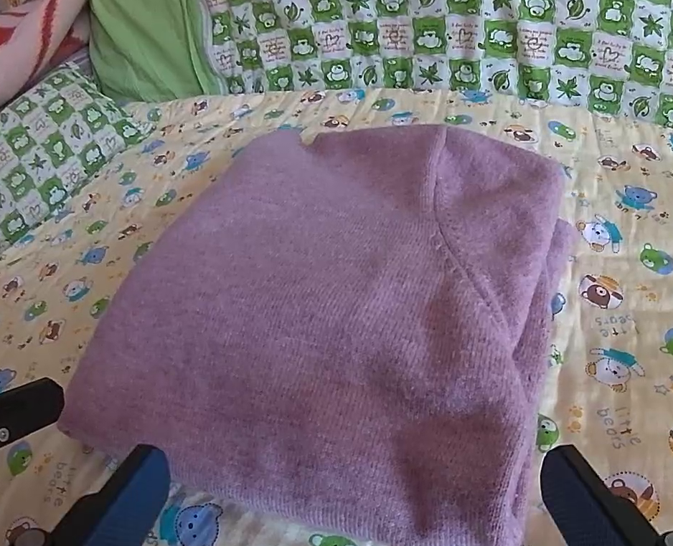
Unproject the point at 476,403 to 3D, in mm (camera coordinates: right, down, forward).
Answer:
(48, 45, 142)

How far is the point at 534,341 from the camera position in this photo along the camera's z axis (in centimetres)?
17.9

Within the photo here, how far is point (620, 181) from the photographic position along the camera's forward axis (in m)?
0.311

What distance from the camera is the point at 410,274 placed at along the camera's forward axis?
0.647ft

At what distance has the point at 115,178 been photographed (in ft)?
1.594

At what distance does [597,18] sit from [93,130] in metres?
0.622

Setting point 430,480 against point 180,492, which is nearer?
point 430,480

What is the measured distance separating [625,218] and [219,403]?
30.6cm

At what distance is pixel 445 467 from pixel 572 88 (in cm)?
42.9

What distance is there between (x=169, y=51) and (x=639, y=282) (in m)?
0.641

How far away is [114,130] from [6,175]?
6.52 inches

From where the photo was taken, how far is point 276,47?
50.7 centimetres

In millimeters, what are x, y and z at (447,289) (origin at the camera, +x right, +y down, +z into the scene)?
(48, 7, 185)

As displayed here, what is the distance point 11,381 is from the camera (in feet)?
0.859

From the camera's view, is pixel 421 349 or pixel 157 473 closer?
pixel 157 473

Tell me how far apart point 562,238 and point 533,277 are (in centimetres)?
9.9

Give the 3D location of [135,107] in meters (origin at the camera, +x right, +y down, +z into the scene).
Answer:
(-0.312, -0.264, 0.602)

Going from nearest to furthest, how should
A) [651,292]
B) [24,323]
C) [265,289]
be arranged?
1. [265,289]
2. [651,292]
3. [24,323]

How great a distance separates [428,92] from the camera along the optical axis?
44.1 cm

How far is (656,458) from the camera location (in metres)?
0.151

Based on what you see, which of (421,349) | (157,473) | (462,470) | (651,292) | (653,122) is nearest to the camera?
(157,473)

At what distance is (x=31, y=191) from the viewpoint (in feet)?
1.518
